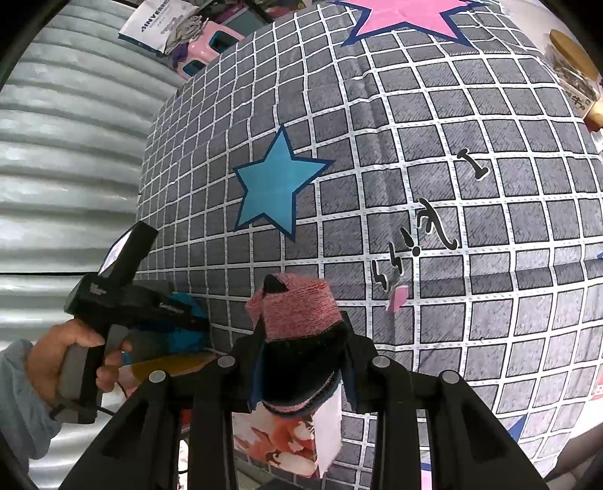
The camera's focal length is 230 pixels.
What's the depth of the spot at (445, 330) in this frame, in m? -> 0.153m.
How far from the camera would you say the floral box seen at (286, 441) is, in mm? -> 148mm.
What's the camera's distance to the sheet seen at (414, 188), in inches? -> 6.7in.
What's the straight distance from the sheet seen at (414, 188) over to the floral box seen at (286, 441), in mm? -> 236mm.
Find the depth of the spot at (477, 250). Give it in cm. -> 14.3cm.
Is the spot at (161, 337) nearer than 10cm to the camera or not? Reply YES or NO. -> NO.
